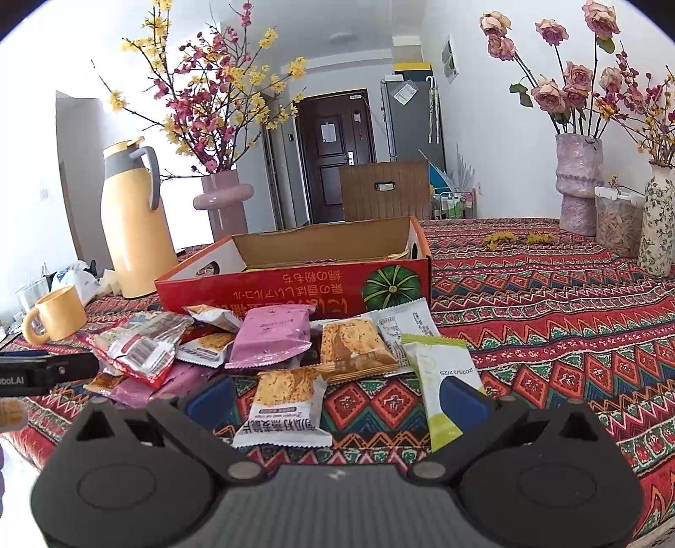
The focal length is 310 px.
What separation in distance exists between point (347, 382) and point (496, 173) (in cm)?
170.3

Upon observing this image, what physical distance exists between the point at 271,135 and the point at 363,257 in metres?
3.885

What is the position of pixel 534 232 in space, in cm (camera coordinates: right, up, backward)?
(44.3, 16.2, -59.7)

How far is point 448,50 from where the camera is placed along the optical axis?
65.25 inches

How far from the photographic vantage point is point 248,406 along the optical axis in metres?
0.230

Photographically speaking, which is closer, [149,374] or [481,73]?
[149,374]

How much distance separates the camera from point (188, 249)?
0.889 m

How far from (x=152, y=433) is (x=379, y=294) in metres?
0.256

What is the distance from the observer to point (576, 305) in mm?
291

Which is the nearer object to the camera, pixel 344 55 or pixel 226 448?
pixel 226 448

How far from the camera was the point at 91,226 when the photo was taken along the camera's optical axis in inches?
118.27

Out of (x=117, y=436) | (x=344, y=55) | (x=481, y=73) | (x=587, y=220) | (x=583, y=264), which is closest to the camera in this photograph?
(x=117, y=436)

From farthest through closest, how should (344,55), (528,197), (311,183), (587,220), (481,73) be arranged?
(311,183) → (344,55) → (481,73) → (528,197) → (587,220)

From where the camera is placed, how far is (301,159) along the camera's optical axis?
458.4 cm

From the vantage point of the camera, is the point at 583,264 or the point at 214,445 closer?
the point at 214,445

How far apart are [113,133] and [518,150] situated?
3.966m

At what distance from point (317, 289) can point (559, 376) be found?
0.785ft

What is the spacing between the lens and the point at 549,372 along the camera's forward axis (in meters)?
0.212

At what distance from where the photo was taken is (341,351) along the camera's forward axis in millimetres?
242

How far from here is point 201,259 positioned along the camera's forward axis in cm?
44.6

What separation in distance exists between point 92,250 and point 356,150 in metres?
4.123

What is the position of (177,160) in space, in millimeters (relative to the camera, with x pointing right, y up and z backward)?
(-1669, 1492, -2706)

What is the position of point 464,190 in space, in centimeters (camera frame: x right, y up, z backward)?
(98.7, 89.0, -219.7)
